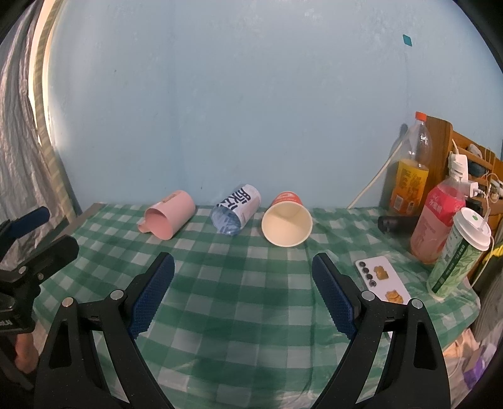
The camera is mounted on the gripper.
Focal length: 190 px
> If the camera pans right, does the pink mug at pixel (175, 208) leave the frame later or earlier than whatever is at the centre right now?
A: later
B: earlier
B
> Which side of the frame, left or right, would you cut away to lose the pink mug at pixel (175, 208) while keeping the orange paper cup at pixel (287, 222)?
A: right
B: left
B
